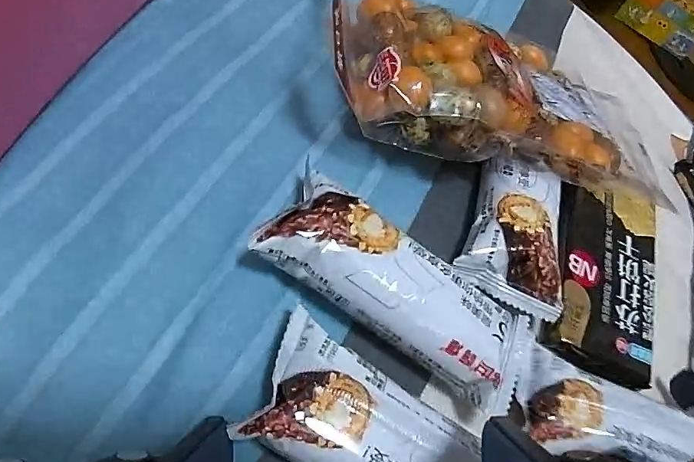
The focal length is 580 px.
**Question:** Measured horizontally, which is nearer the left border of the photo: the white snack bar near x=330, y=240 or the black cracker packet near x=607, y=234?
**Answer:** The white snack bar

**Question:** Counting pixel columns from the left edge, does the white snack bar sit in a lower-numbered column than the black cracker packet near x=607, y=234?
**Answer:** Yes

